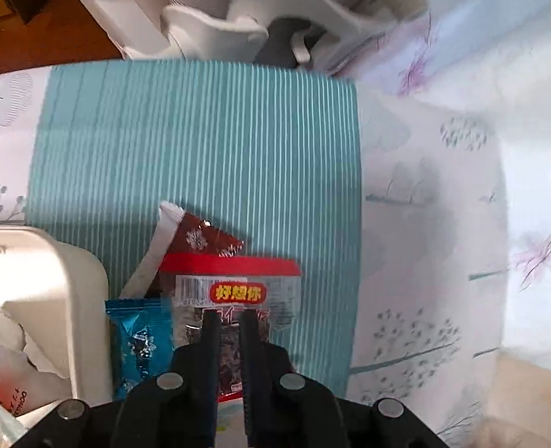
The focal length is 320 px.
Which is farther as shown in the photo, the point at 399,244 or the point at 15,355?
the point at 399,244

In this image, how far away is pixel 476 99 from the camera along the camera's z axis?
0.281 m

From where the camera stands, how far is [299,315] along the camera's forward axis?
203 millimetres

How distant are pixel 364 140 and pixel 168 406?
21.7 cm

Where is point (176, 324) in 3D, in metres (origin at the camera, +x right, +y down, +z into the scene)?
(-0.053, 0.055, 0.161)

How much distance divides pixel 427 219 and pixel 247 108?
167mm

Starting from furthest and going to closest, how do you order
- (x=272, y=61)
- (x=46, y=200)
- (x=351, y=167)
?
(x=272, y=61) → (x=351, y=167) → (x=46, y=200)

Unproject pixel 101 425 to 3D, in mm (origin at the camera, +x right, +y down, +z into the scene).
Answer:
(-43, 52, 60)

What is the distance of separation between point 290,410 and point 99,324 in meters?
0.107

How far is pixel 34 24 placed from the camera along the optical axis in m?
0.709

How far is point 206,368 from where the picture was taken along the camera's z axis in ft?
0.285

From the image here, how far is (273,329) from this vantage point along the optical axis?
0.597 feet

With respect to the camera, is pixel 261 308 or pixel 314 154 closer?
pixel 261 308

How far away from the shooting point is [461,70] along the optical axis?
0.290 meters

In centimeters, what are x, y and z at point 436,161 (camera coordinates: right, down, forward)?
(14.5, -5.6, 25.4)

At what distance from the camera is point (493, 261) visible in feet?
0.895

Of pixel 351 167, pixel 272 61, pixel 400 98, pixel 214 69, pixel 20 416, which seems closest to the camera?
pixel 20 416

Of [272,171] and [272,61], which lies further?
[272,61]

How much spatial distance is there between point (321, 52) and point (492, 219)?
28.3 cm

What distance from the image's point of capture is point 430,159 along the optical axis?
25.1cm

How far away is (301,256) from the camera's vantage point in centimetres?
20.8

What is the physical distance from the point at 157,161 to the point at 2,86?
14.4cm

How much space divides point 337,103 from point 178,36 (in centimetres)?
19.0
